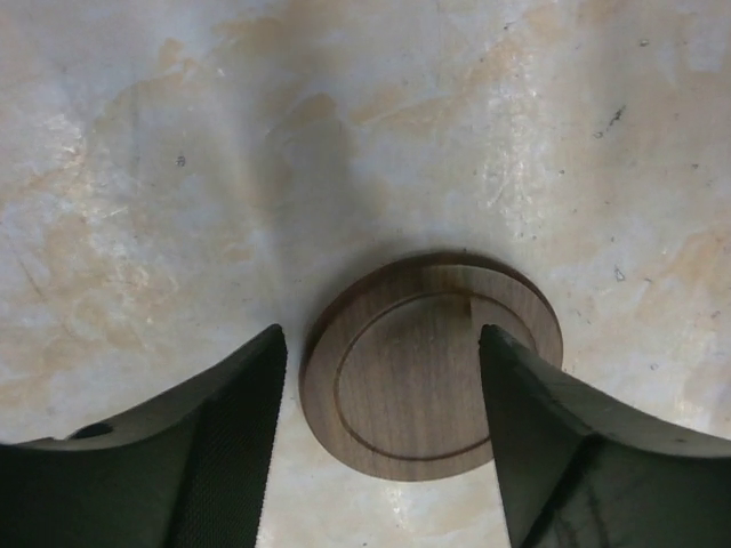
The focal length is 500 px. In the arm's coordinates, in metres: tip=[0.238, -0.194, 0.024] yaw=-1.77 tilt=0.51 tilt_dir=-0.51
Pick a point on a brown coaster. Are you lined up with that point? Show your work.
Brown coaster: at (390, 370)
Going straight down, the gripper lands at: (379, 327)
Offset right in the image: about 0.004 m
Offset up in the image: about -0.016 m
Image right, in the arm's axes = (cos(yaw), sin(yaw)) = (cos(-1.77), sin(-1.77)) = (-0.198, -0.980)
Image up, in the arm's axes = (-sin(yaw), cos(yaw)) = (0.980, -0.198)
Move = offset right * image right + offset up * image up = 0.004 * (-0.198, -0.980) + (-0.016) * (0.980, -0.198) = (-0.016, -0.001) m
Target = tip + move = (0.238, -0.194) + (-0.016, -0.001) = (0.222, -0.195) m
Distance to move = sqrt((-0.016)^2 + (-0.001)^2) = 0.016 m
Lined up (within 0.02 m)? 0.016 < 0.02, so yes
